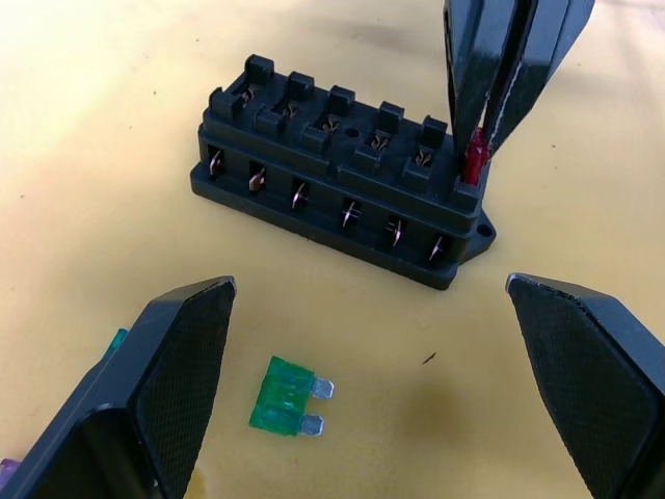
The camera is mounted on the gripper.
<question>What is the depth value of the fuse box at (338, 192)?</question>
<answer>Approx. 13.0 centimeters.</answer>
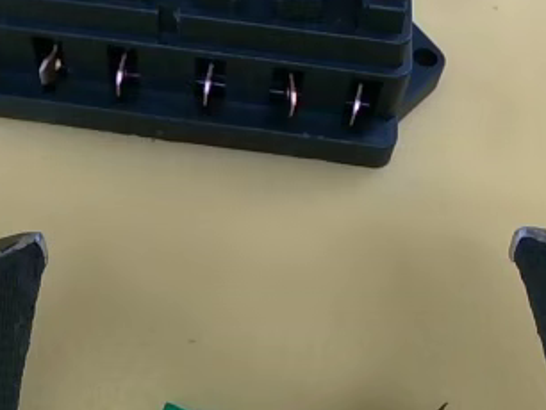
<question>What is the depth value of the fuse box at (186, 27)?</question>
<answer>Approx. 13.0 centimeters.</answer>
